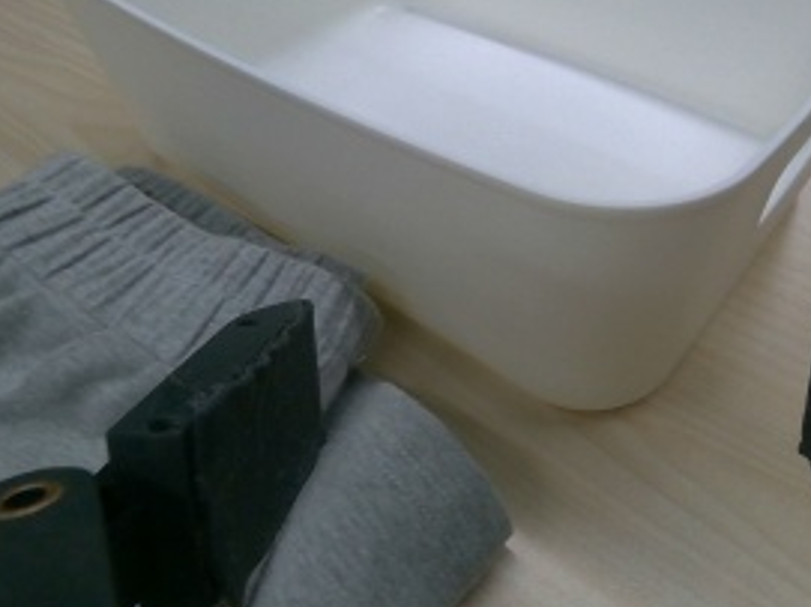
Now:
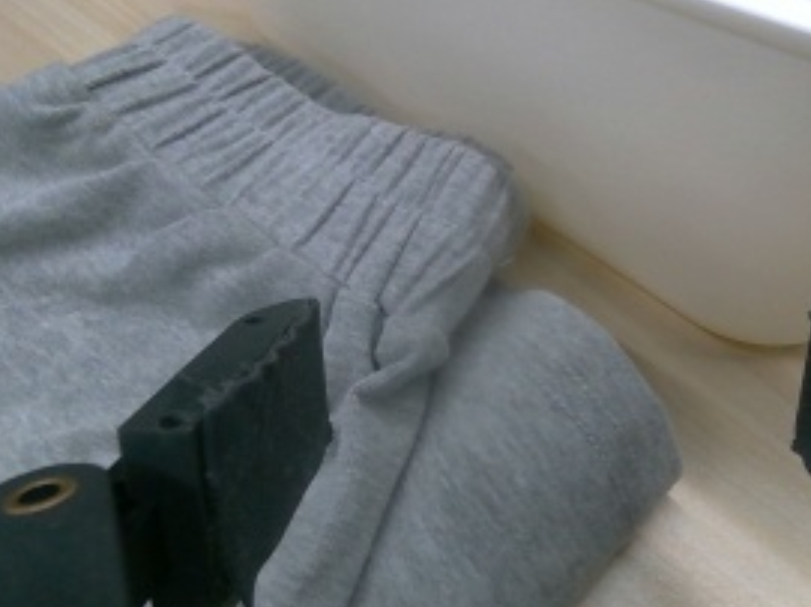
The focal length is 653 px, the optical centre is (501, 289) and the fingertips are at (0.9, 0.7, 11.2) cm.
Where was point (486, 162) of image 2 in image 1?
[334, 280]
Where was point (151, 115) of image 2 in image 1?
[40, 247]
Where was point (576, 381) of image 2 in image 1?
[409, 462]
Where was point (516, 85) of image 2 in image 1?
[356, 211]
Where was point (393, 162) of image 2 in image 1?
[257, 281]
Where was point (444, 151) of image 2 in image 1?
[299, 270]
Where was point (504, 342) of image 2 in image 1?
[355, 431]
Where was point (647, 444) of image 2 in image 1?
[475, 509]
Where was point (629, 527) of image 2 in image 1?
[465, 580]
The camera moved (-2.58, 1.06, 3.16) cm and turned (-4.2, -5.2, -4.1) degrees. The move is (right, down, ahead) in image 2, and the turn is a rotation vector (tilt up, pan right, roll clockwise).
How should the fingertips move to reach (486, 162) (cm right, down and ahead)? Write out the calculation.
Same point in image 1: (334, 280)
Lens distortion: small
Corrected for the turn = (334, 280) rotated by (4.2, 5.2, 4.1) degrees = (398, 223)
Shift in x = 398 - 486 = -88 px
Pixels from centre = 398 - 501 = -103 px
Depth = (focal length * move right - pixels from centre * move ahead) / shift = (653 * (-2.58) - (-103) * 3.16) / (-88) = (-1684.74 - (-325.48)) / (-88) = -1359.26 / (-88) = 15.4 cm
Right of the camera = (x - centre x) * depth / focal length = (486 - 501) * 15.4 / 653 = -0.4 cm
Down from the camera = (y - centre y) * depth / focal length = (162 - 289) * 15.4 / 653 = -3.0 cm
Offset = (right, down, depth) - fingertips = (-0.4, -3.0, 15.4) - (0.9, 0.7, 11.2) = (-1.3, -3.7, 4.2) cm
Between the fingers? no
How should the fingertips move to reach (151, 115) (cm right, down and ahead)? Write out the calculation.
Same point in image 1: (40, 247)
Lens distortion: small
Corrected for the turn = (40, 247) rotated by (4.2, 5.2, 4.1) degrees = (126, 173)
Shift in y = 173 - 115 = 58 px
Pixels from centre = 173 - 289 = -116 px
Depth = (focal length * move down - pixels from centre * move ahead) / shift = (653 * 1.06 - (-116) * 3.16) / 58 = (692.18 - (-366.56)) / 58 = 1058.74 / 58 = 18.3 cm
Right of the camera = (x - centre x) * depth / focal length = (151 - 501) * 18.3 / 653 = -9.8 cm
Down from the camera = (y - centre y) * depth / focal length = (115 - 289) * 18.3 / 653 = -4.9 cm
Offset = (right, down, depth) - fingertips = (-9.8, -4.9, 18.3) - (0.9, 0.7, 11.2) = (-10.7, -5.6, 7.1) cm
Between the fingers? no
